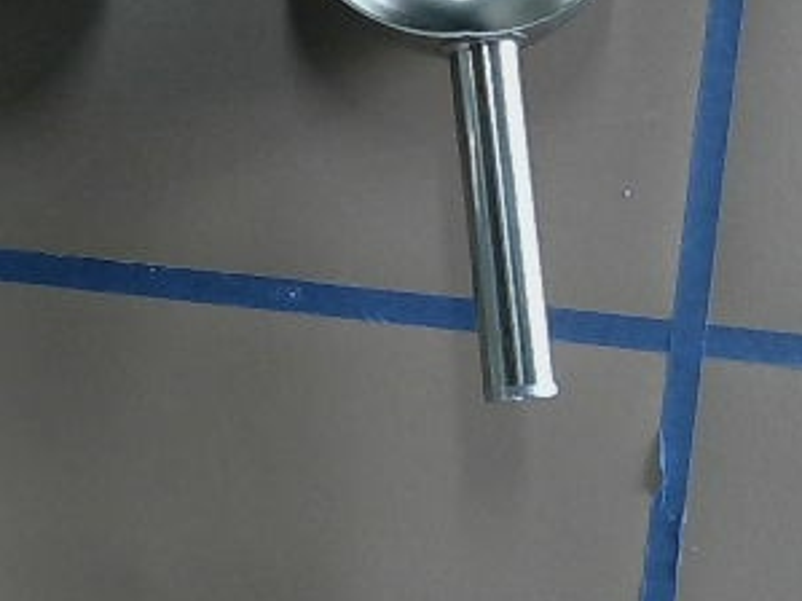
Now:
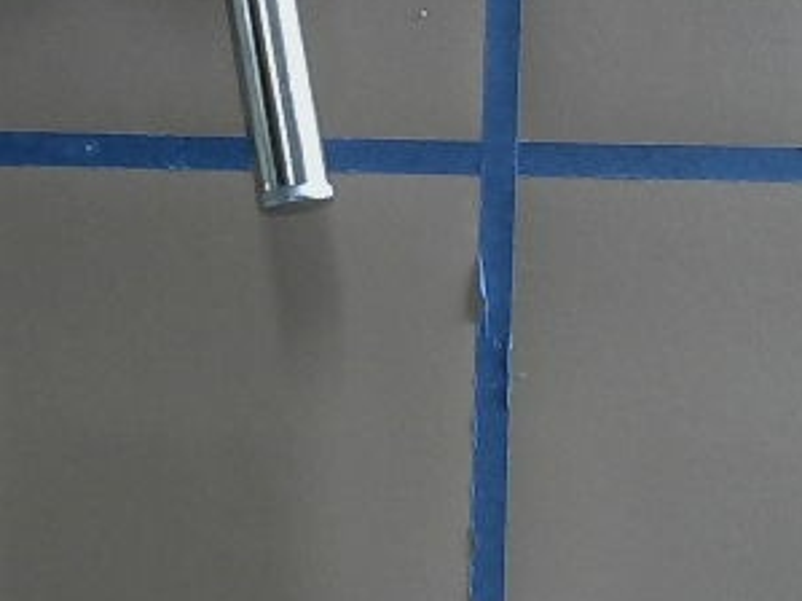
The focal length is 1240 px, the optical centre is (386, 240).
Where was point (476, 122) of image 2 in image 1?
[668, 301]
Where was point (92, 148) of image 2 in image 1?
[295, 295]
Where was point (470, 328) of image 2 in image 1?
[646, 499]
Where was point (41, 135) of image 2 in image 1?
[247, 277]
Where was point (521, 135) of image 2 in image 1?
[711, 318]
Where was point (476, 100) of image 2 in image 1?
[670, 280]
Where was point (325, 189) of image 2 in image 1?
[552, 388]
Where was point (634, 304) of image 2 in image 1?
out of view
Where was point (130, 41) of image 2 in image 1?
[340, 194]
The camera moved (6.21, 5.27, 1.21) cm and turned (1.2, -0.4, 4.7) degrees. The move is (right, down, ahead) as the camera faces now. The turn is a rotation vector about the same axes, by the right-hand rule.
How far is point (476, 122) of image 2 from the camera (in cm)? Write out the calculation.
Match in image 1: (668, 301)
Lens distortion: small
Corrected for the turn = (668, 301) rotated by (-1.2, 0.4, -4.7) degrees = (683, 303)
Disparity in x = 683 - 476 = 207 px
Pixels from centre = 683 - 386 = 297 px
Depth = (focal length * move right - pixels from centre * move ahead) / disparity = (1240 * 6.21 - 297 * 1.21) / 207 = (7700.4 - 359.37) / 207 = 7341.03 / 207 = 35.5 cm
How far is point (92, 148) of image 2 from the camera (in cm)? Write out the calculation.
Match in image 1: (295, 295)
Lens distortion: small
Corrected for the turn = (295, 295) rotated by (-1.2, 0.4, -4.7) degrees = (309, 328)
Disparity in x = 309 - 92 = 217 px
Pixels from centre = 309 - 386 = -77 px
Depth = (focal length * move right - pixels from centre * move ahead) / disparity = (1240 * 6.21 - (-77) * 1.21) / 217 = (7700.4 - (-93.17)) / 217 = 7793.57 / 217 = 35.9 cm
